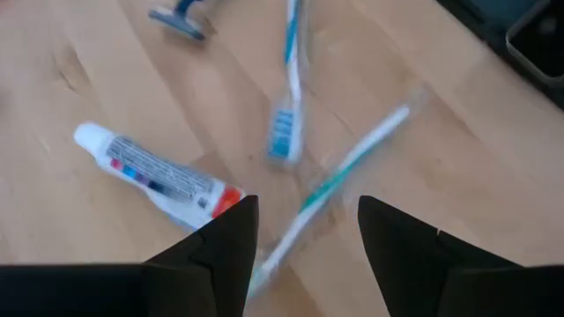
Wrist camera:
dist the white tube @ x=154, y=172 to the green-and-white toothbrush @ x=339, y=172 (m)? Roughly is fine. roughly 0.10 metres
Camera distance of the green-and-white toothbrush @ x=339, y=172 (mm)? roughly 169 millimetres
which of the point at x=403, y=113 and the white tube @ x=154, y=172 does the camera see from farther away the point at x=403, y=113
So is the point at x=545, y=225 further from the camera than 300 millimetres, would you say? no
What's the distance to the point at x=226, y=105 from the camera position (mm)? roughly 186 millimetres
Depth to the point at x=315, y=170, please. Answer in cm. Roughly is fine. roughly 17 centimetres
